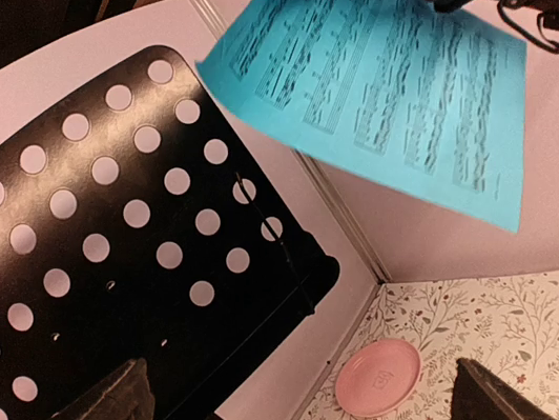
<question>Is it the case that the spot at pixel (454, 260) lies farther from the camera than the pink plate?</question>
<answer>yes</answer>
<question>Depth comparison between the spot at pixel (546, 234) and the spot at pixel (482, 392): which is farther?</question>
<answer>the spot at pixel (546, 234)</answer>
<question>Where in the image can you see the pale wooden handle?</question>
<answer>pale wooden handle not visible</answer>
<question>Give the depth of the spot at pixel (147, 37) relative to the camera. Report lengths in centimeters. Don't use digits.</question>
<answer>sixty-eight centimetres</answer>
